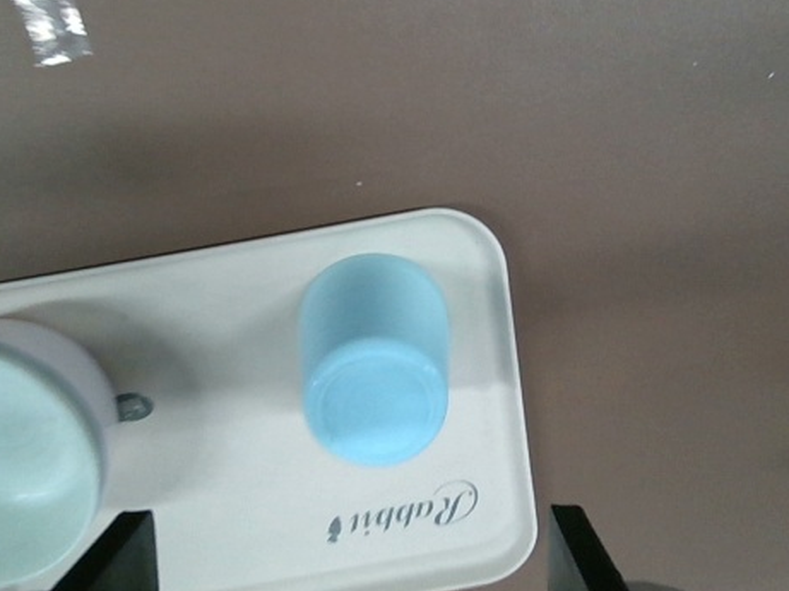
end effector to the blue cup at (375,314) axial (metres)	0.107
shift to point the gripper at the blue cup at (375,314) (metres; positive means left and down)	-0.001, -0.035
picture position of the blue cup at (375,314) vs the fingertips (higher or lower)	higher
